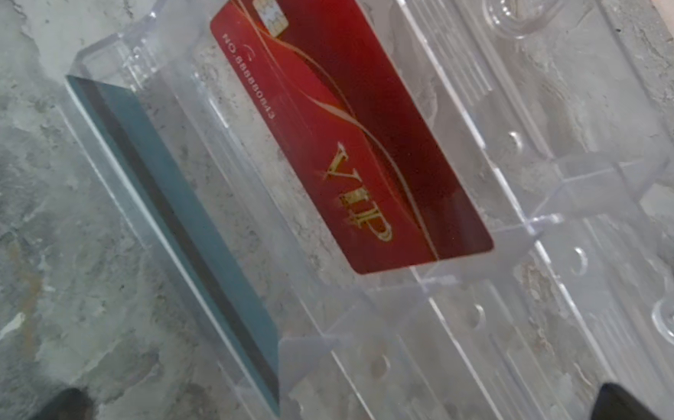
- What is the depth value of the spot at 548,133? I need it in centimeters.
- 24.9 cm.
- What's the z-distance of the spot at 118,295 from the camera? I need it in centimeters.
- 15.7 cm.
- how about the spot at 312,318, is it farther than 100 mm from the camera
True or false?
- True.
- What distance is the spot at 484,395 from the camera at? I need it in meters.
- 0.215 m.
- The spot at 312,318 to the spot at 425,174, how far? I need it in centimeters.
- 7.9 cm.
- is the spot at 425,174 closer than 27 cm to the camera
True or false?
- True.
